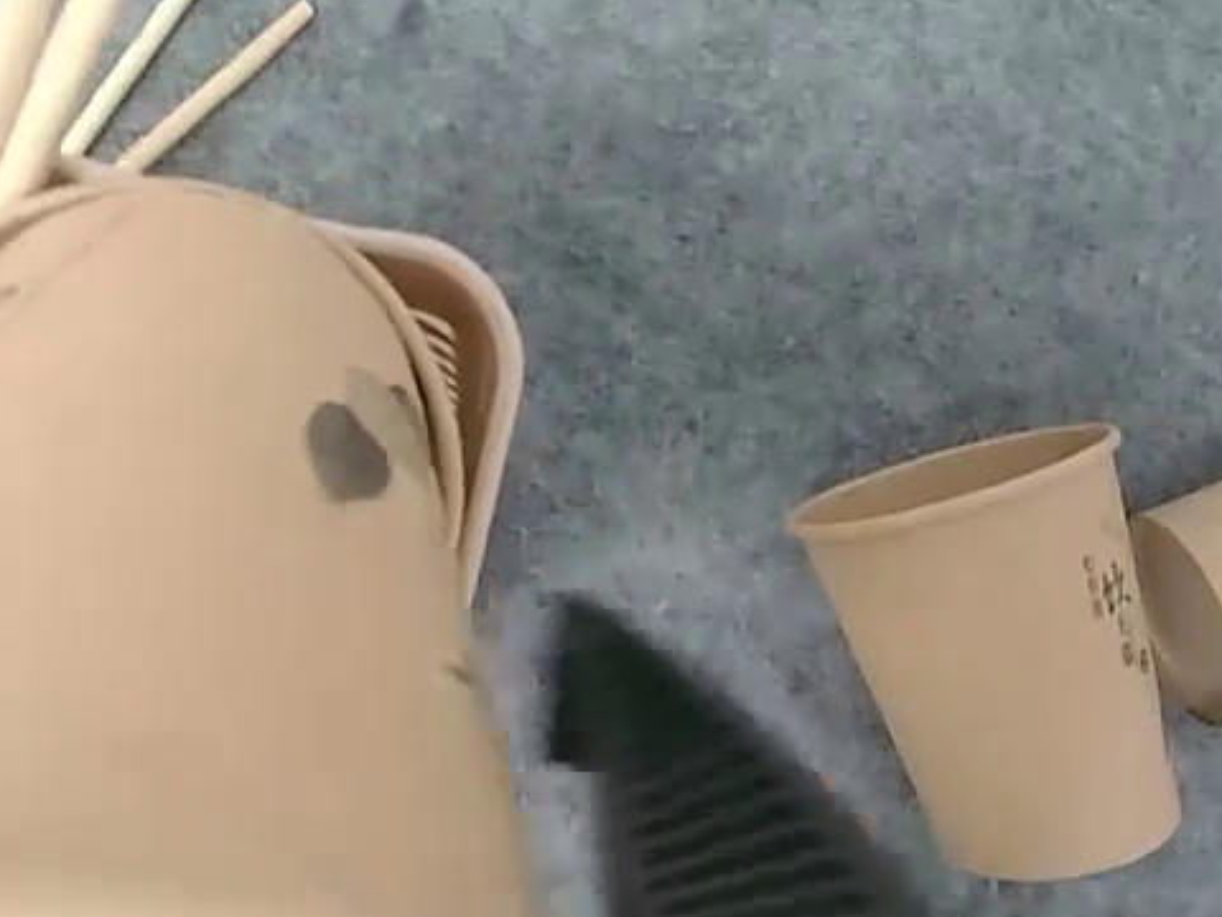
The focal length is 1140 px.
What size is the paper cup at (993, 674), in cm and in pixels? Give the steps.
Physical span: about 10.2 cm
Edge pixels: (949, 450), (1035, 880)
Span in the image = sqrt((1035 - 949)^2 + (880 - 450)^2) = 439 px
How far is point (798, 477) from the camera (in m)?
0.30
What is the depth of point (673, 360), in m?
0.31
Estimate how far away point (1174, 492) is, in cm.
30.5
